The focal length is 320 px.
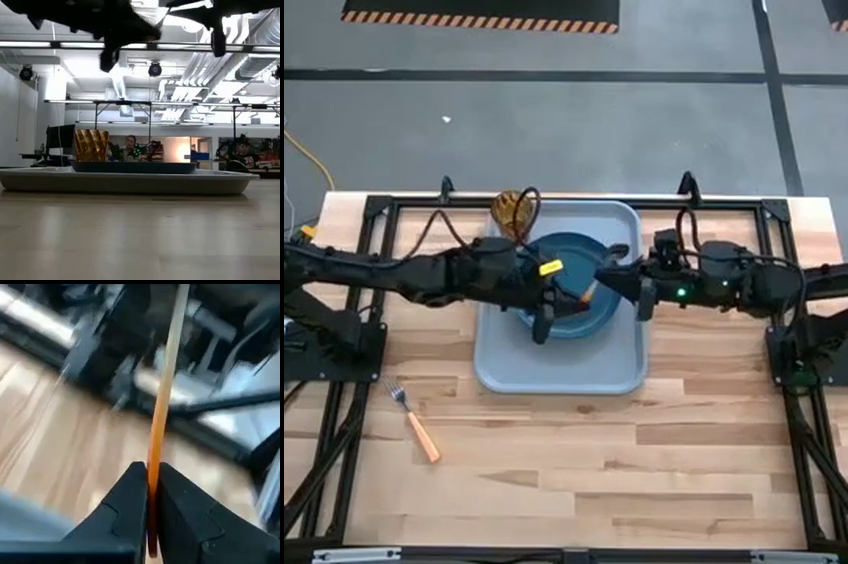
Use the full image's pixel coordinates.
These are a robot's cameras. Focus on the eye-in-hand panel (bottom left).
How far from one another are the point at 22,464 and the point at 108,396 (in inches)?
8.85

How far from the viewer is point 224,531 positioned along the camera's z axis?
63mm

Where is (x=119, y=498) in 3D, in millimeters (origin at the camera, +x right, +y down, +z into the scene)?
(-5, 18, 76)

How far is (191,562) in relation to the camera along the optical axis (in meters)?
0.067

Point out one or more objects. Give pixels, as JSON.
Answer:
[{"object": "orange-handled spoon", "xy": [157, 430]}]

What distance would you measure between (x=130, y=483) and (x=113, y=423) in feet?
1.478

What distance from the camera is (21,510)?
315 mm

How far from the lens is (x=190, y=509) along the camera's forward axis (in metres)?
0.072

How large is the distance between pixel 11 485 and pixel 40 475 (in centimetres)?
4.0

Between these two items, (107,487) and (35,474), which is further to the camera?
(107,487)

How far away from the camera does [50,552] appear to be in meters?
0.034

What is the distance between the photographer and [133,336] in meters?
0.493

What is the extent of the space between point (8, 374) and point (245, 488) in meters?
0.475

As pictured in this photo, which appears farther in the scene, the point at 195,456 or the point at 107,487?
the point at 195,456

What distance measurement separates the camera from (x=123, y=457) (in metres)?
0.489

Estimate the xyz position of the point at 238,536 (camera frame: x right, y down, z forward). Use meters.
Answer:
(0.018, 0.021, 0.061)

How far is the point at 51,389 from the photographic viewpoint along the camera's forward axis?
50.7 cm
